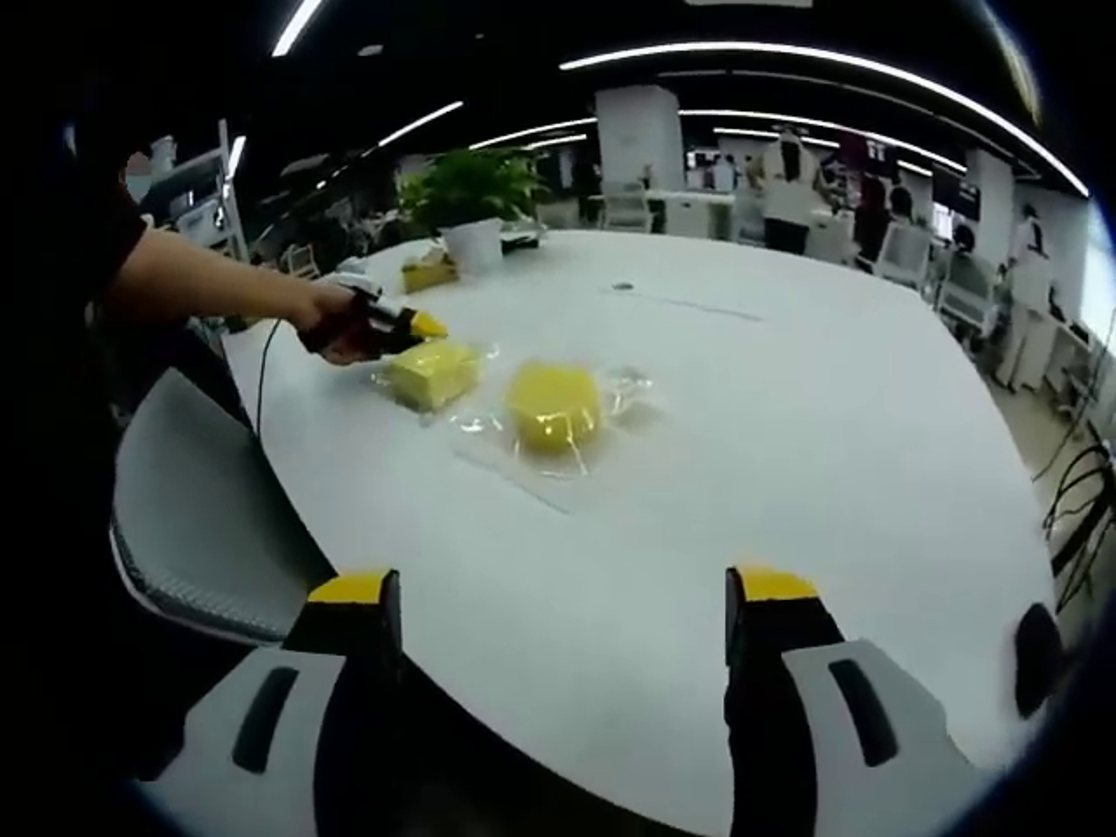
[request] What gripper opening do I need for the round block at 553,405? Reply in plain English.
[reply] Maybe 7.7 cm.
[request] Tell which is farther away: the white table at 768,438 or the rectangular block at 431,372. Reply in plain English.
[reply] Looks like the rectangular block.
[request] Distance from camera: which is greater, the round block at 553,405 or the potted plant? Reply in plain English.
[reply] The potted plant, by depth.
